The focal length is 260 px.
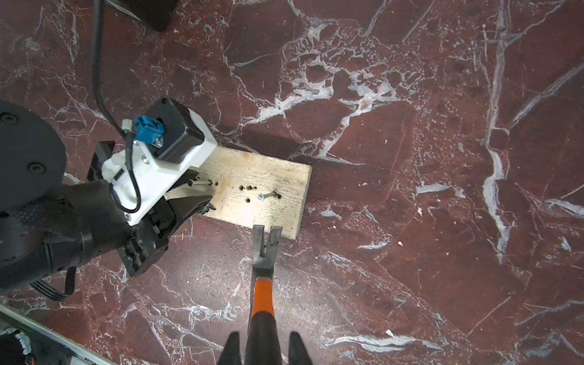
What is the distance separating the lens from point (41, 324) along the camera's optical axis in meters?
0.376

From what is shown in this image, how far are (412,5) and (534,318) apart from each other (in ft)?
1.109

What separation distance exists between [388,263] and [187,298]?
0.878 feet

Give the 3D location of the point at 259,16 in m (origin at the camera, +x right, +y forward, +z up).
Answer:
(-0.043, 0.333, 0.193)

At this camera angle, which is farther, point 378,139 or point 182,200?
point 378,139

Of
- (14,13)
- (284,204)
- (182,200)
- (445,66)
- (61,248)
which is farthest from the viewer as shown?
(14,13)

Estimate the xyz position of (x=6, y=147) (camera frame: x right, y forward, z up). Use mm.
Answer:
(-124, 100, 14)

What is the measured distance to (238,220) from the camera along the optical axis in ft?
0.967

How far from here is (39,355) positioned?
0.363 metres

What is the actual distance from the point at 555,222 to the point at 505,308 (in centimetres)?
9.6

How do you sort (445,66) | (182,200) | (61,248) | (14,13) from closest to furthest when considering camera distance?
(61,248)
(182,200)
(445,66)
(14,13)

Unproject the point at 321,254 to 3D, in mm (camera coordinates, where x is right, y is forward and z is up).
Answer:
(34, 323, -83)

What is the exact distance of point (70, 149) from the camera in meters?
0.367

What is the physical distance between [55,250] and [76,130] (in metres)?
0.300

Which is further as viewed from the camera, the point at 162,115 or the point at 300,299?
the point at 300,299

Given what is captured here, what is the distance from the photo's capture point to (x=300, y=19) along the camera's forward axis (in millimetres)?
327

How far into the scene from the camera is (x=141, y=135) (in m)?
0.150

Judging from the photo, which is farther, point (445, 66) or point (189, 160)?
point (445, 66)

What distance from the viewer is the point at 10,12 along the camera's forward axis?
1.251 feet

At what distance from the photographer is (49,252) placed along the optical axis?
0.149 metres

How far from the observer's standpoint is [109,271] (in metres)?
0.358

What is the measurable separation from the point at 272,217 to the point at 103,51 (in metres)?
0.341

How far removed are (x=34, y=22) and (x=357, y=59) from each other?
494 millimetres
